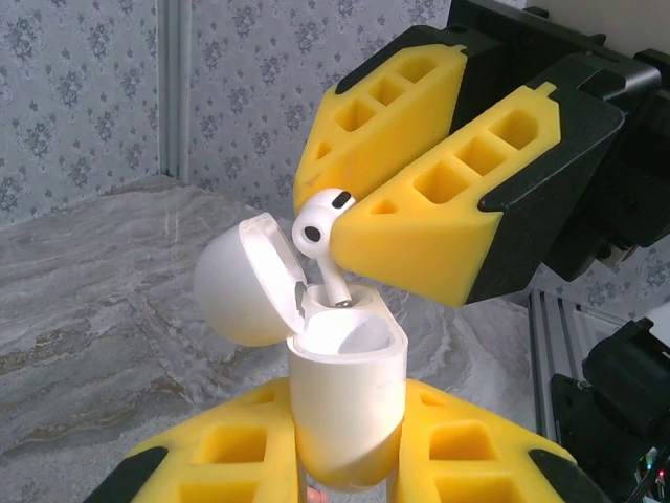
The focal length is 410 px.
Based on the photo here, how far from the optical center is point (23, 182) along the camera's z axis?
576mm

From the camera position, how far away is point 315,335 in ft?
0.240

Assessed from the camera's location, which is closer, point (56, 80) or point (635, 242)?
point (635, 242)

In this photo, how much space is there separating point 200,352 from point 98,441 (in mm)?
124

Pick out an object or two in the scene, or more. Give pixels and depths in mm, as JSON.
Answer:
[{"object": "white charging case", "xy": [345, 393], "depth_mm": 64}, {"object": "earbud", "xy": [318, 226], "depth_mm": 100}]

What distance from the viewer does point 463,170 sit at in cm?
9.6

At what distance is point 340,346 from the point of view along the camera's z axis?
0.247ft

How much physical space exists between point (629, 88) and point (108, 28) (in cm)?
73.7

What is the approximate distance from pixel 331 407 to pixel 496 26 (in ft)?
0.406

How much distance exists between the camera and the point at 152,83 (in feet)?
2.416

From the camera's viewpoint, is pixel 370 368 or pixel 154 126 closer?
pixel 370 368

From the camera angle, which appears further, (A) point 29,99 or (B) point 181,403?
(A) point 29,99

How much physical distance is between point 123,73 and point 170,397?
1.825ft

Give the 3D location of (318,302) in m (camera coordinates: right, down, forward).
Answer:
(-0.005, 0.011, 0.089)

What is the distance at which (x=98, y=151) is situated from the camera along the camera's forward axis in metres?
0.678

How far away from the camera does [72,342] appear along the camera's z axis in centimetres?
41.3

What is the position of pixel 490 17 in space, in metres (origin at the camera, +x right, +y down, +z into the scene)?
(0.047, -0.074, 0.127)

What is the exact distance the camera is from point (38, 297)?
0.456 meters
